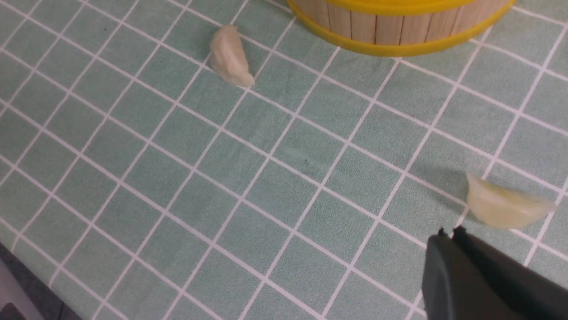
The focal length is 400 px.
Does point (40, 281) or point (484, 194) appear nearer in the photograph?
point (484, 194)

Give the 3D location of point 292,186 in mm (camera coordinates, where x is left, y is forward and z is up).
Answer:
(0, 308, -14)

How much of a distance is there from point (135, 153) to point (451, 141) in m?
0.250

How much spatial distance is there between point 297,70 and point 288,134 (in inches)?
2.21

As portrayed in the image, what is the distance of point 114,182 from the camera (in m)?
0.331

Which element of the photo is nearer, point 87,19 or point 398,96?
point 398,96

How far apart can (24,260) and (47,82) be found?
0.158 m

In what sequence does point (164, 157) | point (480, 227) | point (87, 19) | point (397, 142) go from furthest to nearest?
point (87, 19) → point (164, 157) → point (397, 142) → point (480, 227)

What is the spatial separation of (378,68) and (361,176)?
0.090m

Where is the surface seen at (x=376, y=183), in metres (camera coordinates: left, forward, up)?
(-0.062, 0.298, -0.012)

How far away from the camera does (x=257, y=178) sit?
1.029 ft

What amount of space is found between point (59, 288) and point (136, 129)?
0.138 m

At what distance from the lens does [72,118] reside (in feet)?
1.158

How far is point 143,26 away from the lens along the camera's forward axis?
366mm

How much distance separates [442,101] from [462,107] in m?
0.015

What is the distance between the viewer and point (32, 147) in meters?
0.351

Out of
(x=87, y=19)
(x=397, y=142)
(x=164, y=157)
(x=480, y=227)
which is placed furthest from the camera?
(x=87, y=19)

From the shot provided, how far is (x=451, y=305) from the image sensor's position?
0.081 m

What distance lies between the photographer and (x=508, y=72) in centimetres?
30.5

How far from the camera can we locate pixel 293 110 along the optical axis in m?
0.324

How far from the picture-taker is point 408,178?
0.296 metres

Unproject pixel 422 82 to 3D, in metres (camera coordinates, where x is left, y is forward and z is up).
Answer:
(-0.101, 0.314, 0.066)

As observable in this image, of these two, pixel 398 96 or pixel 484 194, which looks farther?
pixel 398 96
